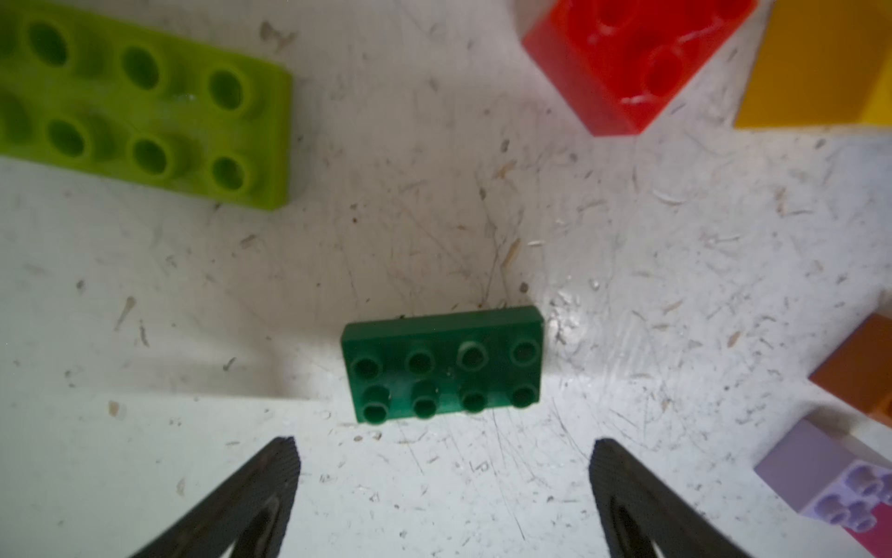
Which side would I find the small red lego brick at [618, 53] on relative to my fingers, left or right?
right
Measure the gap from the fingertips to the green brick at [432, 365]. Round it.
3 cm
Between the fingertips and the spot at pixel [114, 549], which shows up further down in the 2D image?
the spot at pixel [114, 549]
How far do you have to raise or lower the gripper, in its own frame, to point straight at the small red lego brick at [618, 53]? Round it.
up by 10 cm
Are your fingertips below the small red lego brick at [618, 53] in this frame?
yes
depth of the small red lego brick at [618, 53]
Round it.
6 cm
